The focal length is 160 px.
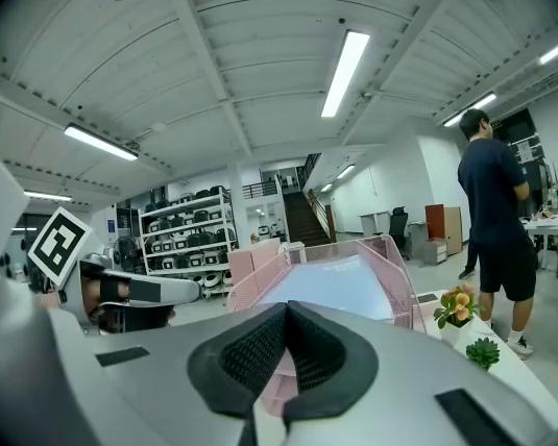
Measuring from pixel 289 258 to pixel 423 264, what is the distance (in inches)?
117.74

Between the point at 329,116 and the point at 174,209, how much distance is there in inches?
129.02

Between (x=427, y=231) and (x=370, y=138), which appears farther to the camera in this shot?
(x=370, y=138)

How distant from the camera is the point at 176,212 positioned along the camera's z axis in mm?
3169

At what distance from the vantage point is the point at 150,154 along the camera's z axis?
247.8cm

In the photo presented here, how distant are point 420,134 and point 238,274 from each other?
12.745 feet

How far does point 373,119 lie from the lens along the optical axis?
242.4 centimetres

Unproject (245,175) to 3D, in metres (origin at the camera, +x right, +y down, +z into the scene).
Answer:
(-1.332, -1.880, 6.073)

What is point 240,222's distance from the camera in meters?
3.184

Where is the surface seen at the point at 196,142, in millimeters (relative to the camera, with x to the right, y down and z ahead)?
(-1531, -1485, 2567)

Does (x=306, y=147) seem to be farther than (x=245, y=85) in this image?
Yes

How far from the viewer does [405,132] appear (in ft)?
7.955

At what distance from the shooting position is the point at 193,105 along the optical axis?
1.710 m

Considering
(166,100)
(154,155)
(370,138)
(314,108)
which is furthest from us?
(370,138)

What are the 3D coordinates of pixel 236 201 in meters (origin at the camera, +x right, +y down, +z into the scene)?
(-0.893, -0.445, 3.229)

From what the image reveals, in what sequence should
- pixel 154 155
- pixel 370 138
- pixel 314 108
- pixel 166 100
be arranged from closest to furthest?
1. pixel 166 100
2. pixel 314 108
3. pixel 154 155
4. pixel 370 138

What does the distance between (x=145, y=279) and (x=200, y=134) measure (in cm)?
301.1

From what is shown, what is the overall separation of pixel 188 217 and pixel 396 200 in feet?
15.191

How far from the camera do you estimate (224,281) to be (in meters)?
2.720

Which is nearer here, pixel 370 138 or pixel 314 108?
pixel 314 108

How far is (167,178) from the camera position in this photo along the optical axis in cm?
339.3

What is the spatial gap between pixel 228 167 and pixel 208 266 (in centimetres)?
207.8

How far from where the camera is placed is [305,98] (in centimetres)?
193.5
